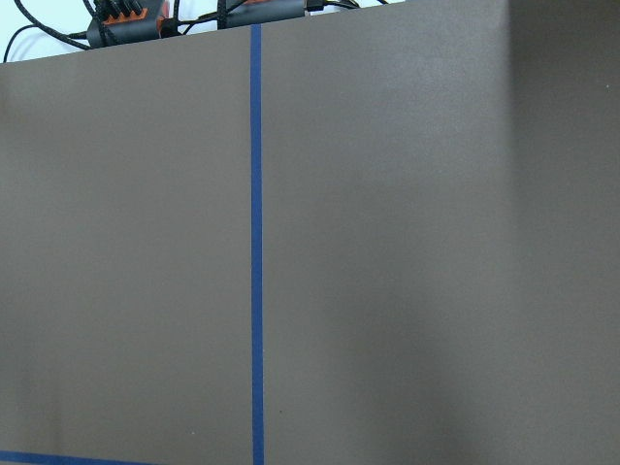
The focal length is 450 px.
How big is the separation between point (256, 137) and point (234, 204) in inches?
2.53

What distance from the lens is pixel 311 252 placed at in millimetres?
389

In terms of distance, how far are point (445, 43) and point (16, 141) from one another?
43.3cm

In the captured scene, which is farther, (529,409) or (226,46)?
(226,46)

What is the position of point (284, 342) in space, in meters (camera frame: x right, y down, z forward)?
(-0.022, 0.095, 0.388)

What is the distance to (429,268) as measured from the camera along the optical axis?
0.37 m

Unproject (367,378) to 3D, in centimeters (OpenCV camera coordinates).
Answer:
(4.7, 12.1, 37.1)

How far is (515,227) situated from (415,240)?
78 millimetres

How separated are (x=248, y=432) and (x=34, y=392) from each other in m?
0.22

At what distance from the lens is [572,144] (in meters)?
0.35

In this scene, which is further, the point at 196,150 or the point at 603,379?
the point at 196,150

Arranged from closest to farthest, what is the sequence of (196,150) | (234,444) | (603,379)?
(603,379), (234,444), (196,150)

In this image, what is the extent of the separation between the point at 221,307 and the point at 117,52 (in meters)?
0.27

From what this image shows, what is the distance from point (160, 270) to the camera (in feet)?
1.37

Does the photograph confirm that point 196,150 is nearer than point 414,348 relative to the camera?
No

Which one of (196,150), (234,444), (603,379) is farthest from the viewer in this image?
(196,150)

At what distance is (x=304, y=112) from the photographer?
0.40 metres

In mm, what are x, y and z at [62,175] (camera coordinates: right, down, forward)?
(-248, -58, 448)

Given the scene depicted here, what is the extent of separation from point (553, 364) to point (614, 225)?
11.6 centimetres

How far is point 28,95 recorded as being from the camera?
0.46 m

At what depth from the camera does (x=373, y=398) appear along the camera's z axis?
1.211 feet

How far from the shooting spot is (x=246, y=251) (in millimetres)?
401

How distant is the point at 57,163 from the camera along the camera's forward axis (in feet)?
1.48
